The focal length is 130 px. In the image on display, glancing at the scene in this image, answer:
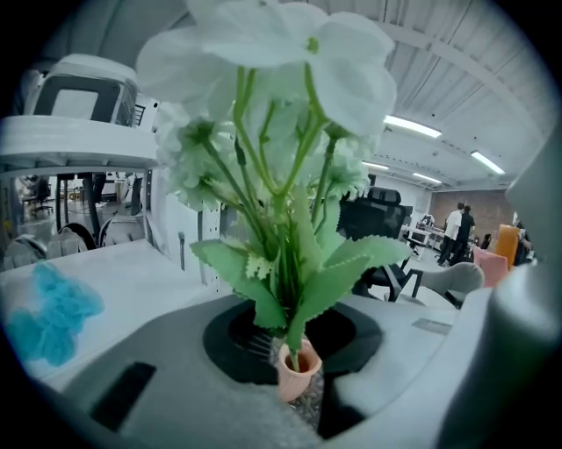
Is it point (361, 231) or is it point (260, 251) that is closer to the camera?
point (260, 251)

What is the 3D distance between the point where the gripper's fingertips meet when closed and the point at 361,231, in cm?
90.1

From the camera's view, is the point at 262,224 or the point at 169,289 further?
the point at 169,289

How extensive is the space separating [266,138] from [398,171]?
5337 millimetres

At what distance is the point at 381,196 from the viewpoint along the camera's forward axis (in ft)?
3.861

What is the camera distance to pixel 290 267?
0.085m

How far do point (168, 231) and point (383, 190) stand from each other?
1.795 metres

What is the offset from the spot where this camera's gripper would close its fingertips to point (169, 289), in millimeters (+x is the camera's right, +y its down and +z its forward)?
(-376, 161, 209)

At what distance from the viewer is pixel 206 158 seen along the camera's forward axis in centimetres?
7.5

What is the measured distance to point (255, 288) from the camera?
0.236ft

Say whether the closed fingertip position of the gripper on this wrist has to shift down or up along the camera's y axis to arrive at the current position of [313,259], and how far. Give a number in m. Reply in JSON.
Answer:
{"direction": "up", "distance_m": 0.032}

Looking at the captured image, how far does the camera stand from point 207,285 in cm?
38.9

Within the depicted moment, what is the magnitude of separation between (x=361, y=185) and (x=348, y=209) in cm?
89.1

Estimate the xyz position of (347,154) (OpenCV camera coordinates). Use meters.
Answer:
(0.045, -0.049, 0.084)

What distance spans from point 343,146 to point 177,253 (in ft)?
2.489

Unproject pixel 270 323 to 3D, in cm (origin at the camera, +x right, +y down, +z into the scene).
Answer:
(-0.9, 6.4, 7.3)

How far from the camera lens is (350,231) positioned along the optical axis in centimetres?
87.3

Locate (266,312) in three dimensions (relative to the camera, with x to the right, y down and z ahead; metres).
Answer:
(-0.011, 0.056, 0.073)

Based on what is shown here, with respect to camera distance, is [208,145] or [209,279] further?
[209,279]

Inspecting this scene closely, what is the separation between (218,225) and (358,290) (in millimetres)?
871

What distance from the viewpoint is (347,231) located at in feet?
2.897

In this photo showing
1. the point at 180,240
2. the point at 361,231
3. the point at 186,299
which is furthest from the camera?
the point at 361,231

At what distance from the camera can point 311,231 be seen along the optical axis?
0.077 meters

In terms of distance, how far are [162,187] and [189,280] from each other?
0.518 meters

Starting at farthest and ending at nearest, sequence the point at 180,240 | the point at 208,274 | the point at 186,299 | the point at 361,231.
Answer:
the point at 361,231 → the point at 180,240 → the point at 208,274 → the point at 186,299

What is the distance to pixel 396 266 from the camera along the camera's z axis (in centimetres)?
96.4

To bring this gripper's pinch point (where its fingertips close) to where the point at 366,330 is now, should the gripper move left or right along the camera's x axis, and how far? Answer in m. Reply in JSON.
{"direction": "right", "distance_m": 0.031}
